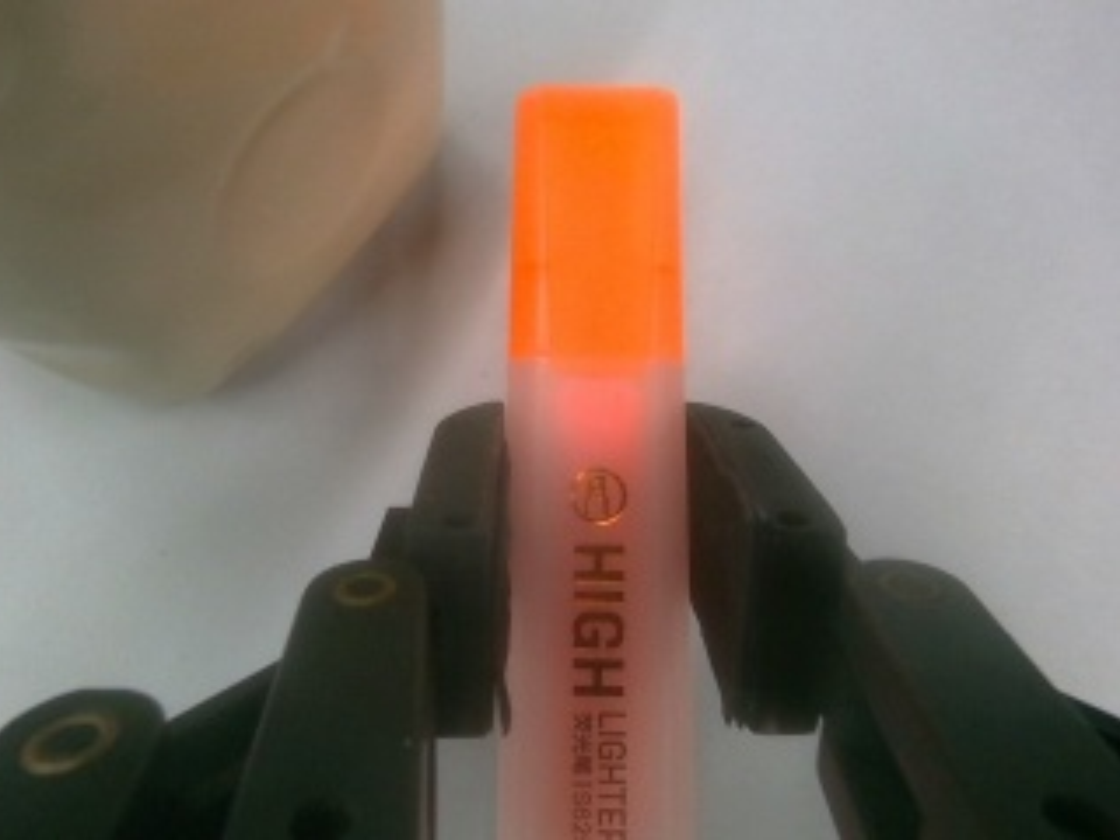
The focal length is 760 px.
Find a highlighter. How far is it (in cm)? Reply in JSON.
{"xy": [596, 435], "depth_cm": 8.1}
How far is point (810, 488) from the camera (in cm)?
7.8
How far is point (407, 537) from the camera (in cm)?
7.2
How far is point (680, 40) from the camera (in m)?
0.16
